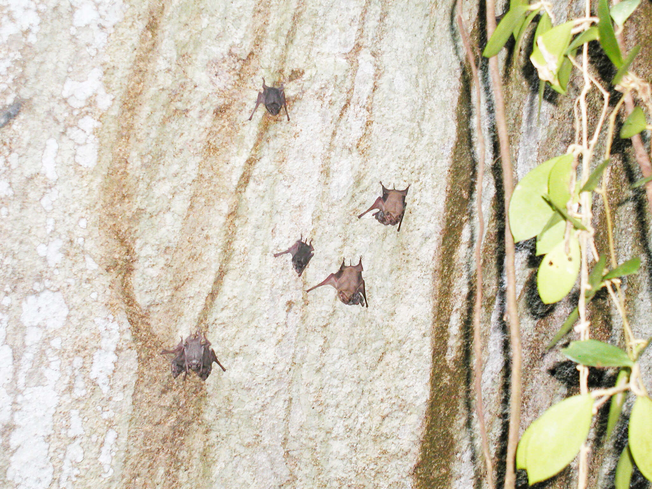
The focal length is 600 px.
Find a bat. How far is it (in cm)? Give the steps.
Pixel: (347, 284)
Opposite edges: (331, 273), (368, 302)
Span in pixels = sqrt((368 - 331)^2 + (302 - 273)^2) = 47 px
True span ≈ 5.6 cm
Distance = focal length * true span / span in pixels = 600 * 5.6 / 47 = 71.5 cm
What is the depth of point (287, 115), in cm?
69.2
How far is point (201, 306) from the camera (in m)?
0.693
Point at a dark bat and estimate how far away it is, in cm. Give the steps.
Pixel: (194, 357)
Opposite edges: (161, 354), (216, 356)
Span in pixels = sqrt((216 - 161)^2 + (356 - 354)^2) = 55 px
True span ≈ 6.1 cm
Distance = focal length * true span / span in pixels = 600 * 6.1 / 55 = 66.5 cm
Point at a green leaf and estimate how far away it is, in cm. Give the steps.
Pixel: (589, 296)
Opposite edges: (549, 349), (605, 255)
Span in pixels = sqrt((605 - 549)^2 + (349 - 255)^2) = 109 px
True span ≈ 8.3 cm
Distance = focal length * true span / span in pixels = 600 * 8.3 / 109 = 45.7 cm
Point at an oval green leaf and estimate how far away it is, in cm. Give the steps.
Pixel: (531, 202)
Opposite edges: (517, 242), (544, 161)
Span in pixels = sqrt((544 - 517)^2 + (242 - 161)^2) = 85 px
True span ≈ 6.4 cm
Distance = focal length * true span / span in pixels = 600 * 6.4 / 85 = 45.2 cm
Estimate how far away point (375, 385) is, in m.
0.740
